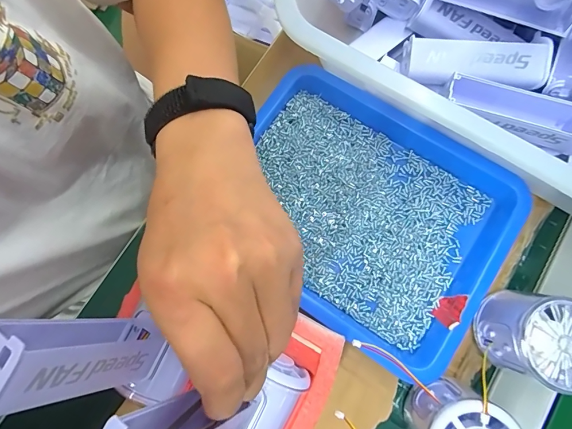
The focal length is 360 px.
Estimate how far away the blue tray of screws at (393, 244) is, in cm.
28.4
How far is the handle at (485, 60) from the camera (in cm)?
27.5
